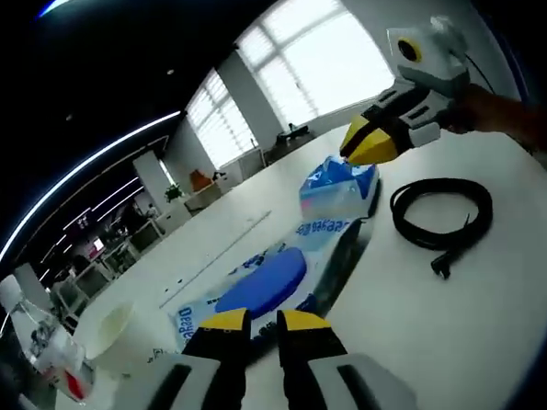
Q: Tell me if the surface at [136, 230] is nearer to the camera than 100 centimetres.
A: No
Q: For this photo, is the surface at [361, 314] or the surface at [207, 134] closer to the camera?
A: The surface at [361, 314]
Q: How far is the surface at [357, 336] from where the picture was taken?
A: Around 10.2 centimetres
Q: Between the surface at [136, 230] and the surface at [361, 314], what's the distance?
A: Around 261.4 centimetres
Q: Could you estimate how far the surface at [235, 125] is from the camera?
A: Around 342.6 centimetres
